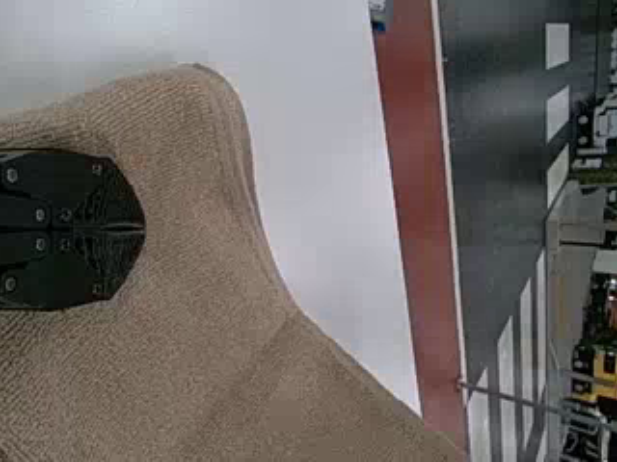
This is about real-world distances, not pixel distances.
[request] Next, the distance between point (259, 170) and point (311, 93).
[reply] Looks like 0.075 m.
[request] Point (311, 93) or point (369, 299), which one's closer?
[reply] Point (311, 93) sits closer.
[request] In this picture, how far from the camera is point (267, 99)?
[reply] Looks like 0.259 m.
[request] From point (369, 299), how far is point (365, 39)?
[reply] About 0.217 m.
